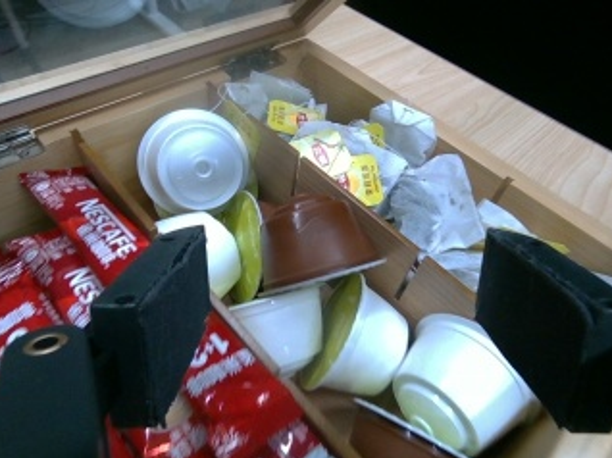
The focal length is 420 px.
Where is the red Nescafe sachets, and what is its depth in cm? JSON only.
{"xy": [76, 239], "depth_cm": 14.8}
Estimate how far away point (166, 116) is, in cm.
19.5
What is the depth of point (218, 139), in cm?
18.3
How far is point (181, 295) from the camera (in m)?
0.07
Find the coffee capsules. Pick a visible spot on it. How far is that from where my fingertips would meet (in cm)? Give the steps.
Where the fingertips would meet: at (338, 259), depth ≈ 11.4 cm
Coffee capsules: at (357, 337), depth ≈ 15.5 cm
Forward = object depth - fingertip depth = 15.5 - 11.4 = 4.1 cm
Right of the fingertips ≈ 1.1 cm
Down from the fingertips ≈ 3.2 cm
Distance = √(forward² + right² + down²) = √(4.1² + 1.1² + 3.2²) = 5.3 cm
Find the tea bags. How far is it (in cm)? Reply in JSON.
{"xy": [376, 164], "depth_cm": 20.8}
